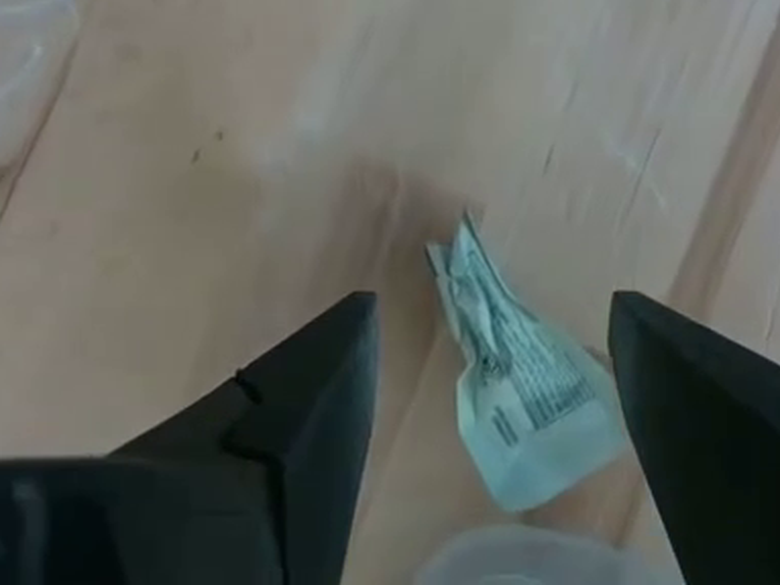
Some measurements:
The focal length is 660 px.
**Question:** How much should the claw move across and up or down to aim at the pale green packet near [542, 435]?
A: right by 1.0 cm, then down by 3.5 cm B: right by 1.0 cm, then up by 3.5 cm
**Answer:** A

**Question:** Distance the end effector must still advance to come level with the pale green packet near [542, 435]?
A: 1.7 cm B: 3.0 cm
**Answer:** A

